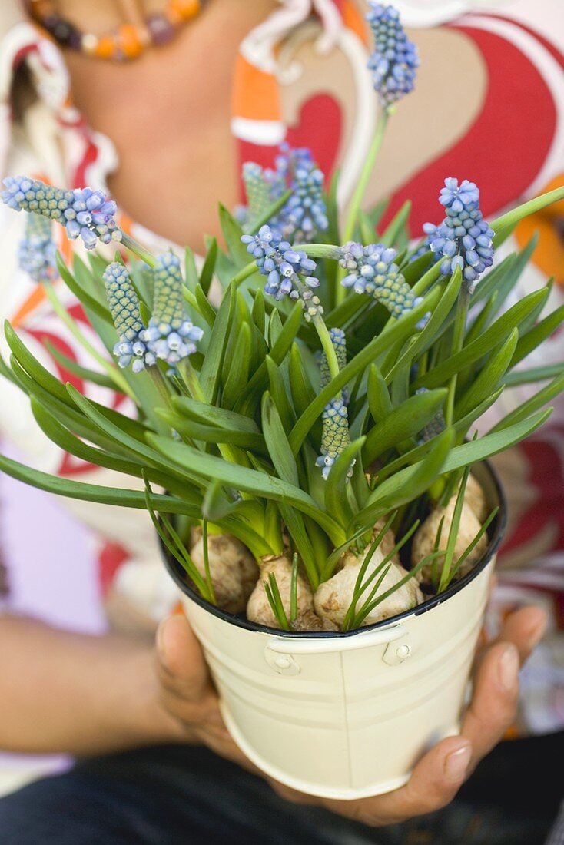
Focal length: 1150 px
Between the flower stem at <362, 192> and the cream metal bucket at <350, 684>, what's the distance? 19.3cm
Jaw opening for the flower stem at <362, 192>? 0.4cm
